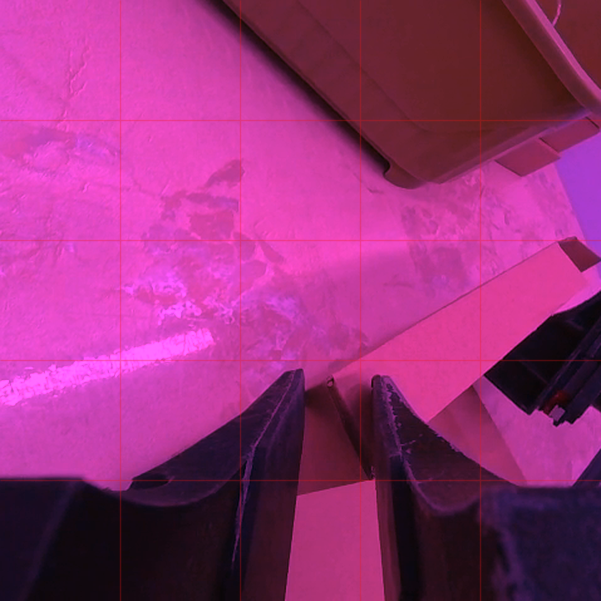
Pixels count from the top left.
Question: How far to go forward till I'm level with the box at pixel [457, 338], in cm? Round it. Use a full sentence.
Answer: Projected onto the approach axis, the distance from the fingertips to the box at pixel [457, 338] comes to 3 cm.

